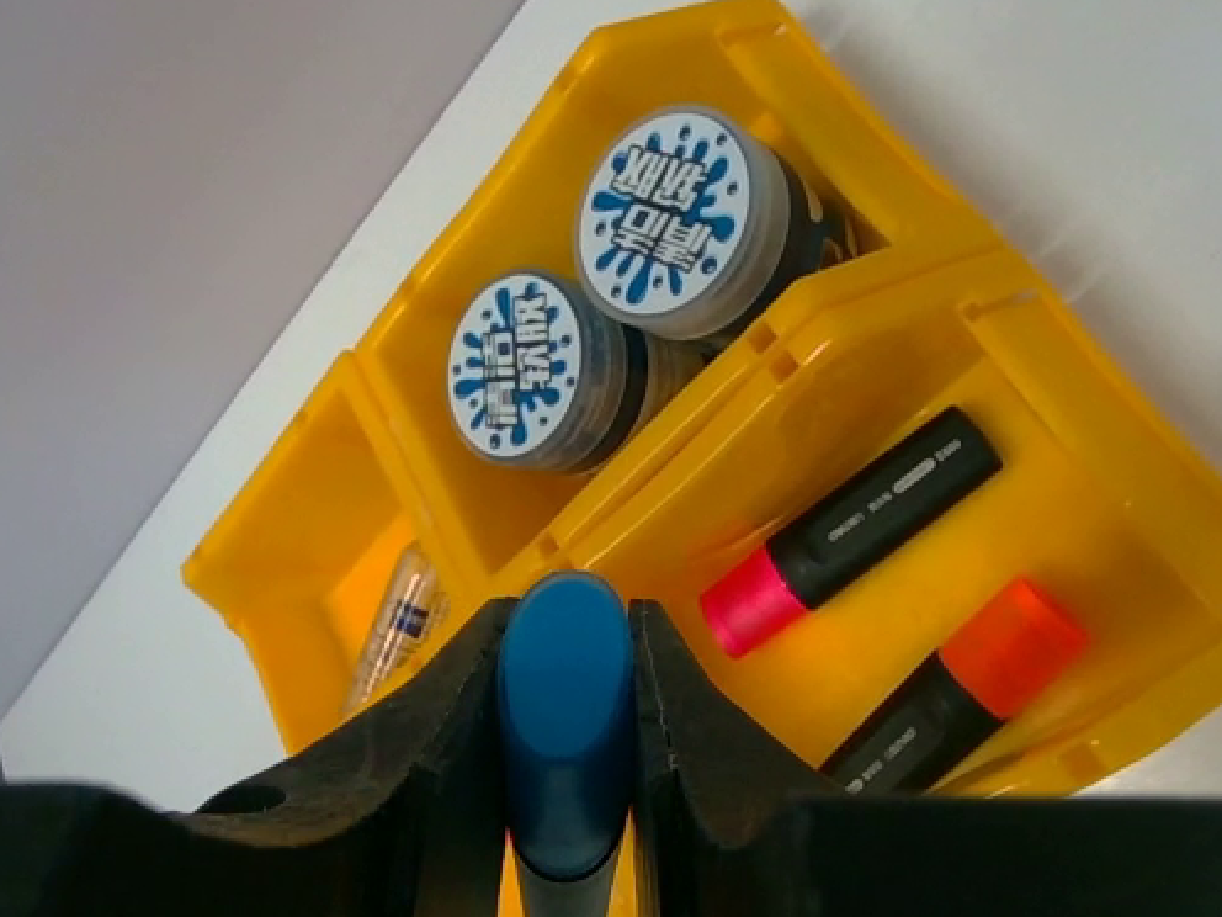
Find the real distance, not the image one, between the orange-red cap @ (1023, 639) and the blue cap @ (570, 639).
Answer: 19 centimetres
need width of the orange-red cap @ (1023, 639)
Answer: 3 centimetres
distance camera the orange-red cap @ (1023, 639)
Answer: 26 centimetres
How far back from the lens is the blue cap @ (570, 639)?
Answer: 11 centimetres
